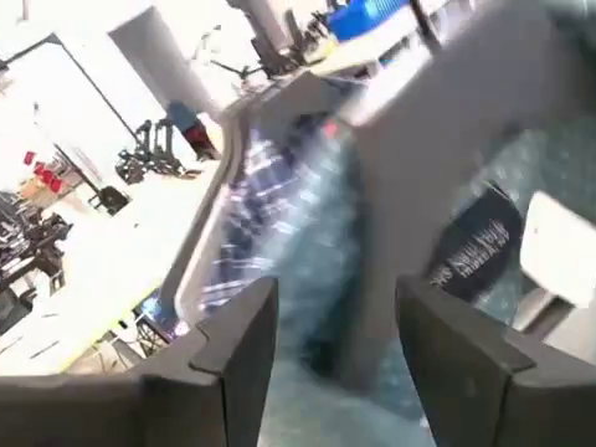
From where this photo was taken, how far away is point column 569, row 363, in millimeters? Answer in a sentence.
The distance between the lens and point column 569, row 363 is 61 mm.

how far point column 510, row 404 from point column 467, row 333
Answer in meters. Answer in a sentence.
The 3D distance between point column 510, row 404 and point column 467, row 333 comes to 0.015 m.

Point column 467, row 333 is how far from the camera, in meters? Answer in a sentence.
Relative to the camera, point column 467, row 333 sits at a depth of 0.071 m.

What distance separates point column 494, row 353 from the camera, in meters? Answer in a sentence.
From the viewpoint of this photo, point column 494, row 353 is 0.064 m away.

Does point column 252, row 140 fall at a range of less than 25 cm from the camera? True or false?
False

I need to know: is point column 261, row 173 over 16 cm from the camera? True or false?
True

